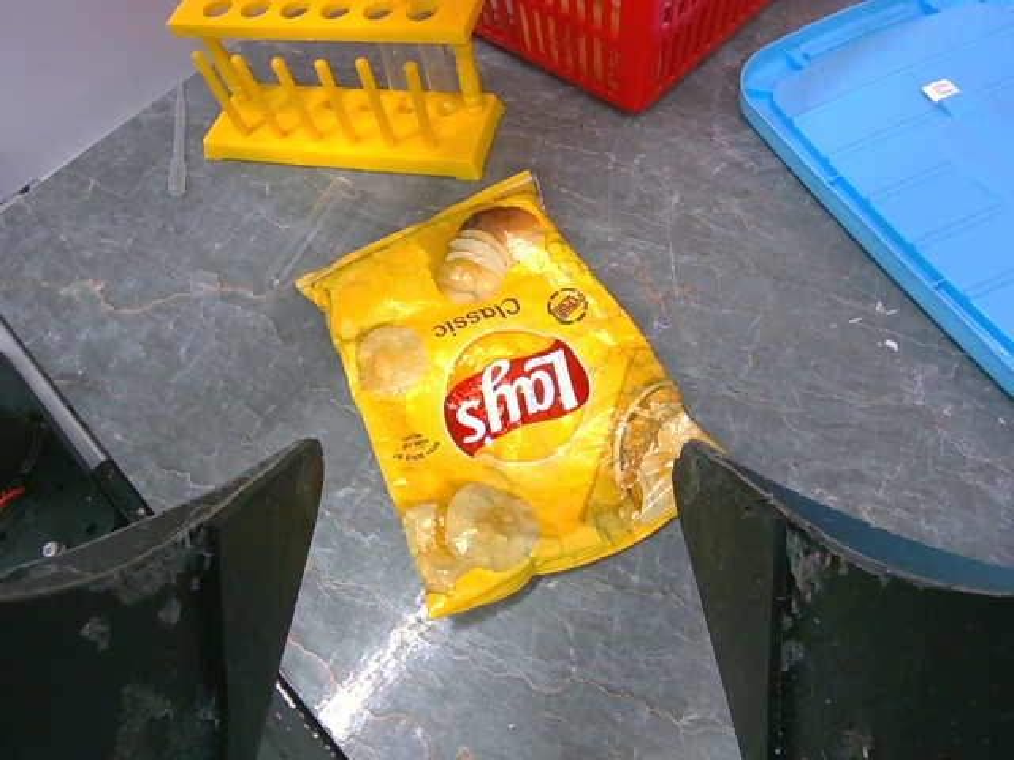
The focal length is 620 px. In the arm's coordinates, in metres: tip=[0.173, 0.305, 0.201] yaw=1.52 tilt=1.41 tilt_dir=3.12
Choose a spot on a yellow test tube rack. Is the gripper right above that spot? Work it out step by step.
Yellow test tube rack: at (417, 130)
Spot straight below the gripper: (557, 602)
Error right in the picture ≈ -0.085 m
Error up in the picture ≈ 0.338 m
Picture right, in the arm's axes = (cos(yaw), sin(yaw)) = (cos(1.52), sin(1.52)) = (0.051, 0.999)
Picture up, in the arm's axes = (-sin(yaw), cos(yaw)) = (-0.999, 0.051)
Move = error right * picture right + error up * picture up = -0.085 * (0.051, 0.999) + 0.338 * (-0.999, 0.051) = (-0.342, -0.068) m
Goal = tip + move = (0.173, 0.305) + (-0.342, -0.068) = (-0.169, 0.237) m
Distance to move = sqrt((-0.342)^2 + (-0.068)^2) = 0.349 m
Lined up (within 0.02 m)? 0.349 >= 0.02, so no
